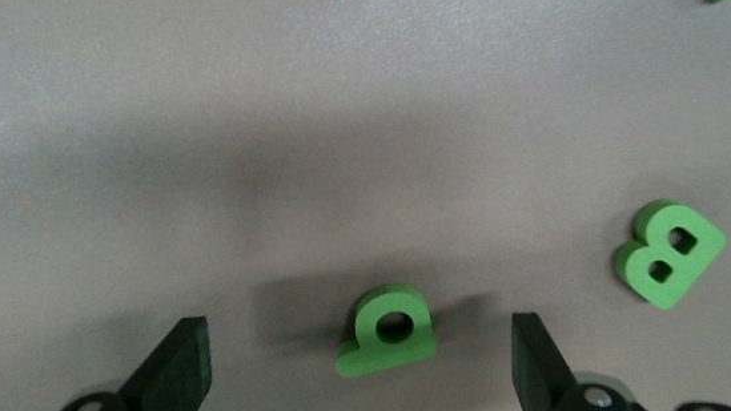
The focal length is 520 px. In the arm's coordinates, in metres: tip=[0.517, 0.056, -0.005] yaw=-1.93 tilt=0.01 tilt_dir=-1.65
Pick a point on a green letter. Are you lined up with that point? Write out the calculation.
Green letter: at (390, 331)
Spot straight below the gripper: (361, 323)
Offset right in the image: about 0.010 m
Offset up in the image: about -0.004 m
Image right, in the arm's axes = (cos(yaw), sin(yaw)) = (cos(-1.93), sin(-1.93)) = (-0.352, -0.936)
Image up, in the arm's axes = (-sin(yaw), cos(yaw)) = (0.936, -0.352)
Move = offset right * image right + offset up * image up = 0.010 * (-0.352, -0.936) + (-0.004) * (0.936, -0.352) = (-0.007, -0.008) m
Goal = tip + move = (0.517, 0.056) + (-0.007, -0.008) = (0.510, 0.048) m
Length of the move = sqrt((-0.007)^2 + (-0.008)^2) = 0.011 m
Lined up (within 0.02 m)? 0.011 < 0.02, so yes
